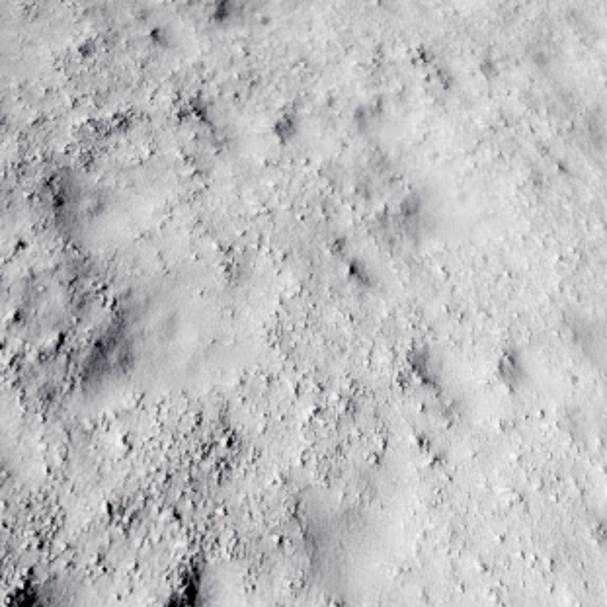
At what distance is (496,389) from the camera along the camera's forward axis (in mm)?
6560

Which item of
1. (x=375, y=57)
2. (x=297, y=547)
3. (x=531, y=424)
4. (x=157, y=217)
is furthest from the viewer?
(x=375, y=57)

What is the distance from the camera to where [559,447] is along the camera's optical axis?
624 cm

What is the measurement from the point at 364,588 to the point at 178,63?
21.8 ft

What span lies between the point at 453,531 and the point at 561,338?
2.89 meters

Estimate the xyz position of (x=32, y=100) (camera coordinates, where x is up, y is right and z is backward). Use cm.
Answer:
(213, -286, -728)

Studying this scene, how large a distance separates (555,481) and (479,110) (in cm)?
594

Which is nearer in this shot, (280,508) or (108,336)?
(280,508)

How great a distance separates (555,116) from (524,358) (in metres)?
4.96

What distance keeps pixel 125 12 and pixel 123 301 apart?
4.44 m

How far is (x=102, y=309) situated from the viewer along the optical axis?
6055 millimetres

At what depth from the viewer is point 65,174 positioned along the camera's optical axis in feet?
22.5

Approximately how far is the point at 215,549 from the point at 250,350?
6.38 ft

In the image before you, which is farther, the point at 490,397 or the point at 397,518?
the point at 490,397

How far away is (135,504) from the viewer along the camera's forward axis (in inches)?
200

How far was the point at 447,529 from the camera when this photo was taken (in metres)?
5.52

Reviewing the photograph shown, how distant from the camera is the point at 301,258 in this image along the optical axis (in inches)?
278

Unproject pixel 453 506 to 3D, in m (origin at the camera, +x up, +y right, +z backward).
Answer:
(-1.94, 1.44, -5.67)

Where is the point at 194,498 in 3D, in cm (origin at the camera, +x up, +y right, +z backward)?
(-164, -89, -521)

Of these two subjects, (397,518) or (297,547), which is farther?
(397,518)

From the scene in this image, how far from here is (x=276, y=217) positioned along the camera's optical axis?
732cm

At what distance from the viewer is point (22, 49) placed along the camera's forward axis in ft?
25.1

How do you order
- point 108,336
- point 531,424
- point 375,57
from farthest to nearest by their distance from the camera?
point 375,57 → point 531,424 → point 108,336
